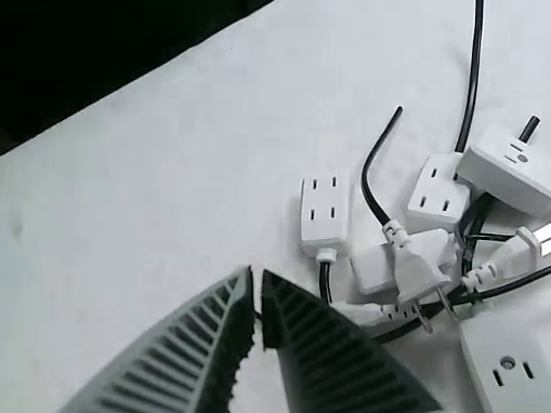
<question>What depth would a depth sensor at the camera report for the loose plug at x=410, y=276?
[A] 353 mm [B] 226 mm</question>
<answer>B</answer>
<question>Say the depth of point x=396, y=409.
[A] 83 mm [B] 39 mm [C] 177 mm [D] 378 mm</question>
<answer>A</answer>
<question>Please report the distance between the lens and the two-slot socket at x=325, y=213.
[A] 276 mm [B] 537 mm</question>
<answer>A</answer>
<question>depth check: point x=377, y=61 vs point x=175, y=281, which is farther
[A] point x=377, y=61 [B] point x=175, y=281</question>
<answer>A</answer>
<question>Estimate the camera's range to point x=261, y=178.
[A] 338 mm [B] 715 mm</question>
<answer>A</answer>
